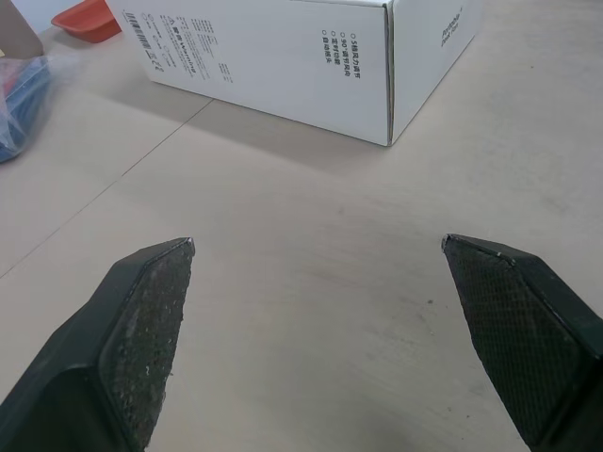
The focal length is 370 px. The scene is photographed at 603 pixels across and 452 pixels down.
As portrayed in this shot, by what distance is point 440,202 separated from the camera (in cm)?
19.5

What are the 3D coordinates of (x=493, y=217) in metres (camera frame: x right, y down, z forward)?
(0.093, -0.004, 0.182)

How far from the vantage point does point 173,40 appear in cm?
27.8

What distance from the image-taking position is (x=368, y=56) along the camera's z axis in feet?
0.625

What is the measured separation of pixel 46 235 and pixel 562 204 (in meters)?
0.310

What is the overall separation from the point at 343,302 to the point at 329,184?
0.079m

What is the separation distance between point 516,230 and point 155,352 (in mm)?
167

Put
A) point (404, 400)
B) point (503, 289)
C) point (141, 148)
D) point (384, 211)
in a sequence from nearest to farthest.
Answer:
1. point (503, 289)
2. point (404, 400)
3. point (384, 211)
4. point (141, 148)

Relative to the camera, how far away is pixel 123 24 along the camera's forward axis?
0.302 meters

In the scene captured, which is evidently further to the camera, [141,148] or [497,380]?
[141,148]

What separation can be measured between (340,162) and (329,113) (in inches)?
1.36

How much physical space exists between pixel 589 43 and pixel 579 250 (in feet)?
0.582

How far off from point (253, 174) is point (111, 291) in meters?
0.181

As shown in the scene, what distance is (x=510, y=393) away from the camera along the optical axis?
75mm

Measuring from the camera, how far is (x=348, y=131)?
24.0 cm

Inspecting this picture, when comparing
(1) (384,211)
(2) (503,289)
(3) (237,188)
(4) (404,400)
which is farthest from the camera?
(3) (237,188)

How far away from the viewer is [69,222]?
0.254 meters

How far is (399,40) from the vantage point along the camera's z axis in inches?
7.46

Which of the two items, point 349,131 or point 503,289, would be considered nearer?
point 503,289

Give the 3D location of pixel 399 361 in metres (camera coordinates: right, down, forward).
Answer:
(0.038, 0.054, 0.148)

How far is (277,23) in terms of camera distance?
0.682 ft

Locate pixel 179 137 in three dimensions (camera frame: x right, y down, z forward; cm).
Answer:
(-9.7, -6.9, 28.8)

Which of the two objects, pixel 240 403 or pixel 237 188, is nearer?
pixel 240 403
